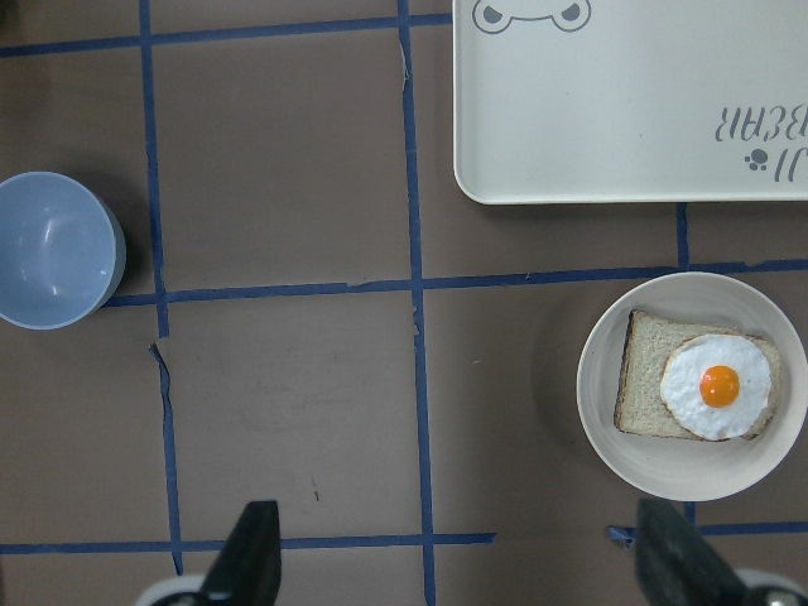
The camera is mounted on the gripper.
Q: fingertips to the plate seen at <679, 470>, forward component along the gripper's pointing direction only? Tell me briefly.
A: 35.2 cm.
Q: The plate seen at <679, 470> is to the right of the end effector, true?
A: yep
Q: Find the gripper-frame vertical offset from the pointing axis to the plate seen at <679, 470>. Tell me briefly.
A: The gripper should go 12.9 cm down.
